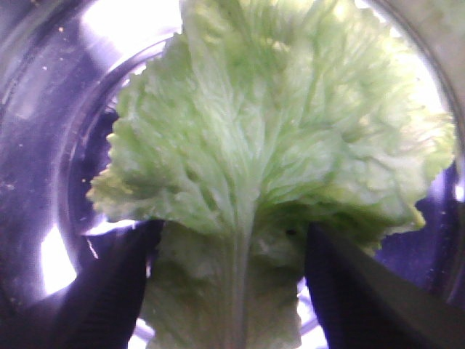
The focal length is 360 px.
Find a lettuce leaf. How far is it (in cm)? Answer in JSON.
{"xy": [280, 115], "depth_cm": 10.9}
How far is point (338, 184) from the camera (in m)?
0.121
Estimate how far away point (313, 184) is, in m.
0.119
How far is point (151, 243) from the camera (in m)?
0.119
